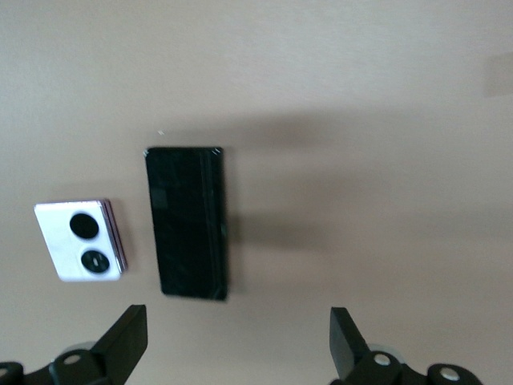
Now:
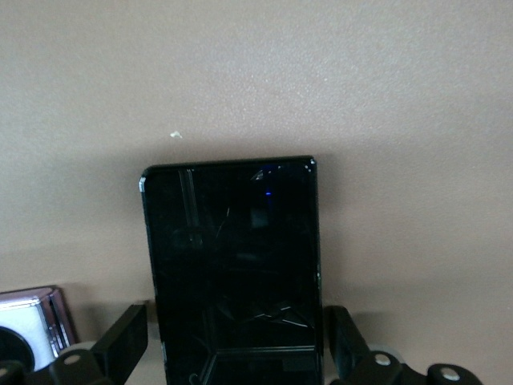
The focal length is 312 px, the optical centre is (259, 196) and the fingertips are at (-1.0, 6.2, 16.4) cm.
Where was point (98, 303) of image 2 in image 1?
[127, 211]
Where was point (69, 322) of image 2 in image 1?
[113, 219]
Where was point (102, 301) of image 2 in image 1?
[129, 210]
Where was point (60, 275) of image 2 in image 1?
[108, 192]
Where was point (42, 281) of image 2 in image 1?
[99, 194]
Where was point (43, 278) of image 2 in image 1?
[100, 193]
